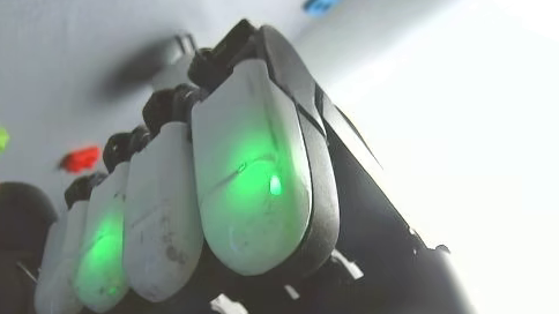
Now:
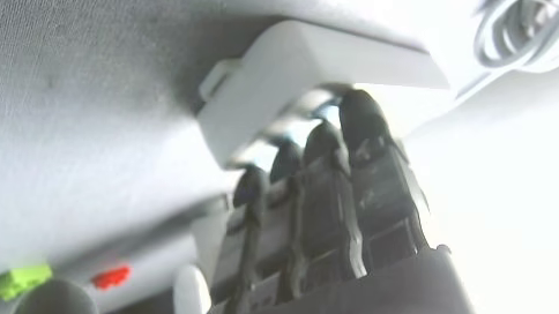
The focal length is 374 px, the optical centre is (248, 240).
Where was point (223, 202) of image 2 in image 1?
[179, 48]
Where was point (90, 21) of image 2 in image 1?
out of view
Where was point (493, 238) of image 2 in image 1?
[465, 83]
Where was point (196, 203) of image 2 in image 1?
[147, 49]
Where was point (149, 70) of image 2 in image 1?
out of view
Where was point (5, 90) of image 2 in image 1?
out of view
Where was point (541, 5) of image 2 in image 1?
out of view
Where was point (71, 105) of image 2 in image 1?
out of view
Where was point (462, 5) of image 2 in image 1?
out of view
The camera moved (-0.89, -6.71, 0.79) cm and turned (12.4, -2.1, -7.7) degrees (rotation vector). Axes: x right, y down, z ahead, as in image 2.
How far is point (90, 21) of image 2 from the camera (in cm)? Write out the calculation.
Match in image 1: out of view, so can't triangulate
Depth ≈ 11.3 cm
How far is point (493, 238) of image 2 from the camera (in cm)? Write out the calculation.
Match in image 1: (465, 83)
Lens distortion: small
With the camera's turn undone = (465, 83) rotated by (-12.4, 2.1, 7.7) degrees = (484, 198)
Disparity in y = 198 − 238 = -40 px
Pixels from centre = 198 − 240 = -42 px
Depth = (focal length × move down − pixels from centre × move ahead) / disparity = (374 × (-6.71) − (-42) × 0.79) / (-40) = (-2509.54 − (-33.18)) / (-40) = -2476.36 / (-40) = 61.9 cm
